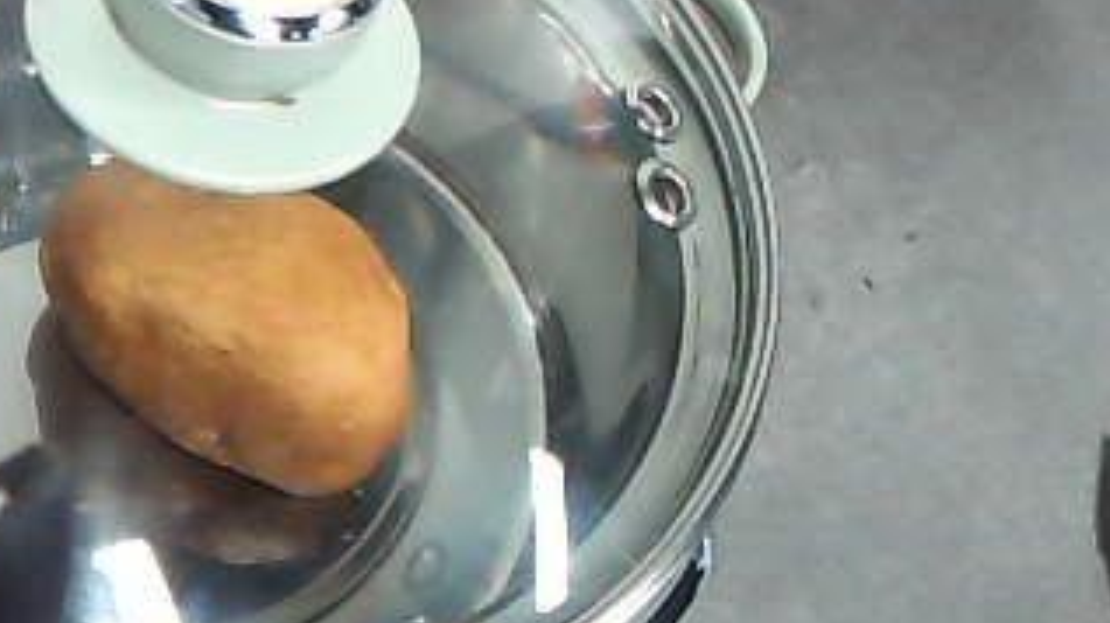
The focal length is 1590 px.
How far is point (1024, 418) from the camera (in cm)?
52.8
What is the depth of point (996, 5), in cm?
67.1
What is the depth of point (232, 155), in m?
0.274
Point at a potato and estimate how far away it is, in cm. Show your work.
Pixel: (239, 323)
Edge pixels: (42, 238), (411, 390)
Size in pixels = sqrt((411 - 42)^2 + (390 - 238)^2) = 399 px
True size ≈ 8.9 cm
Depth = focal length * true size / size in pixels = 1590 * 8.9 / 399 = 35.5 cm
